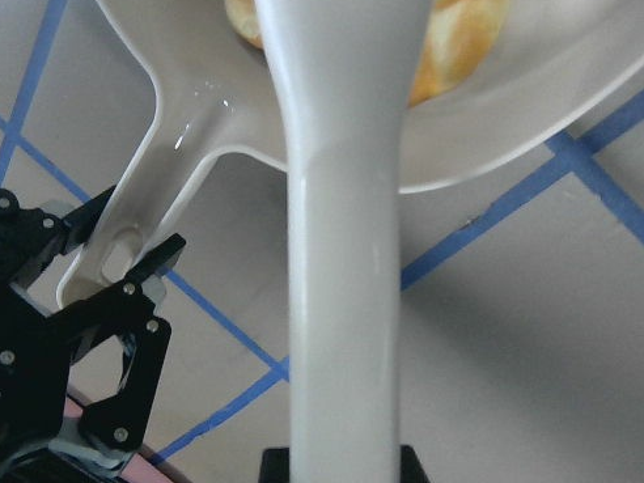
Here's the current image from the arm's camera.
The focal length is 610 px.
Compute the depth of point (386, 376) in camera coordinates.
1. 3.4 centimeters
2. 12.4 centimeters
3. 6.5 centimeters
4. 23.6 centimeters
2
What is the direct line distance between point (122, 453) and point (386, 376)?
1. 5.5 centimeters
2. 11.7 centimeters
2
What depth would a depth sensor at the camera report for point (122, 453)?
1. 34.2 centimeters
2. 11.4 centimeters
3. 6.6 centimeters
4. 19.7 centimeters
4
What is the depth value of point (58, 440)?
1. 19.7 centimeters
2. 9.0 centimeters
1
How far does point (517, 102) lie from the point of view of this shot?
1. 98.3 centimeters
2. 25.1 centimeters
3. 12.7 centimeters
4. 49.7 centimeters
2
Point (441, 278) is less than 60 centimeters from camera, true?
1. Yes
2. No
1
Estimate the true distance between point (517, 102) and point (348, 433).
1. 12.0 centimeters
2. 17.6 centimeters
2
Of point (348, 433) and point (435, 140), is the latter farther from the camera?
1. No
2. Yes
2
